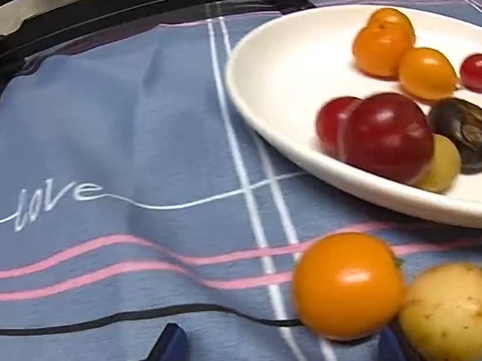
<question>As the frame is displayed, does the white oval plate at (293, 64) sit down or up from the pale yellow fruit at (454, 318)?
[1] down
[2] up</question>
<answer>2</answer>
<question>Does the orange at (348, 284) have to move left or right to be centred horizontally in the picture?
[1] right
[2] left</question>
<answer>2</answer>
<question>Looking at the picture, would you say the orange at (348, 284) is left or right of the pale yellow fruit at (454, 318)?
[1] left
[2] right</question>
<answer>1</answer>
